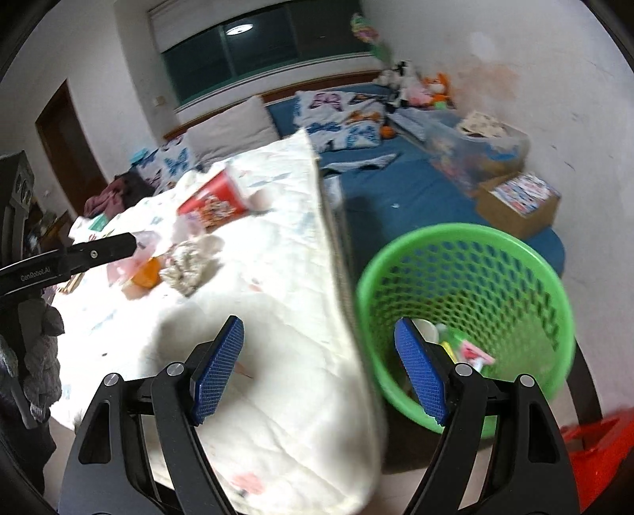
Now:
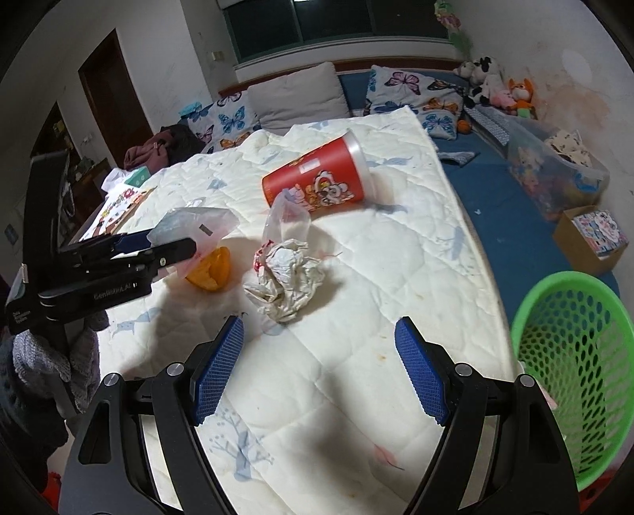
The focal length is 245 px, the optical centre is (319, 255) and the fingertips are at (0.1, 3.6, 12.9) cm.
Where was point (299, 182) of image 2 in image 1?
[197, 206]
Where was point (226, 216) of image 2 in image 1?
[153, 236]
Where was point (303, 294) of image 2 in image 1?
[194, 272]
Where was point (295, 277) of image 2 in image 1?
[186, 261]
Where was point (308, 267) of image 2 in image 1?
[193, 254]
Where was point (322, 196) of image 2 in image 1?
[214, 213]
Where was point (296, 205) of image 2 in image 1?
[197, 222]
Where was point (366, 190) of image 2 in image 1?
[242, 202]
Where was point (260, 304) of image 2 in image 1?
[170, 282]
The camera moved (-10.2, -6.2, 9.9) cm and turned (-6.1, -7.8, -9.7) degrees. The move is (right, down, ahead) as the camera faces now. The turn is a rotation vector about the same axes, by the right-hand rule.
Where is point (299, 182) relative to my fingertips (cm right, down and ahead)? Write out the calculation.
Match in image 1: (197, 206)
Lens distortion: too large to triangulate
Depth by eye ≈ 25.2 cm
Right of the camera ≈ -2.1 cm
Down from the camera ≈ -7.8 cm
Offset = (right, down, depth) − fingertips = (-2.1, -7.8, 25.2) − (0.1, 3.6, 12.9) = (-2.2, -11.4, 12.3) cm
Between the fingers? no
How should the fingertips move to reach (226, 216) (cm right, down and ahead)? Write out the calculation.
Match in image 1: (153, 236)
Lens distortion: too large to triangulate
Depth by eye ≈ 22.4 cm
Right of the camera ≈ -9.0 cm
Down from the camera ≈ -3.8 cm
Offset = (right, down, depth) − fingertips = (-9.0, -3.8, 22.4) − (0.1, 3.6, 12.9) = (-9.1, -7.4, 9.5) cm
Between the fingers? no
